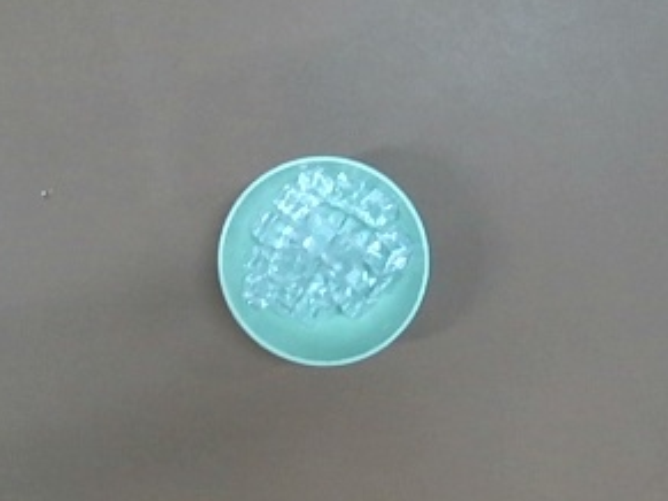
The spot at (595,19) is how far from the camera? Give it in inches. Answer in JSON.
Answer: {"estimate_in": 22.9}
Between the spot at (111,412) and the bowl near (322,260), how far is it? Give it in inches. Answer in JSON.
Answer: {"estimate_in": 7.7}
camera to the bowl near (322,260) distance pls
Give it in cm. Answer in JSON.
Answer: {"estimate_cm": 58.5}
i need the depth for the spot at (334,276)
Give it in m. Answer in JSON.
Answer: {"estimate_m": 0.587}
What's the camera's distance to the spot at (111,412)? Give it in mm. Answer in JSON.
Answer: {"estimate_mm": 639}
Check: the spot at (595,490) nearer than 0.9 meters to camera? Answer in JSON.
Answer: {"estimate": true}
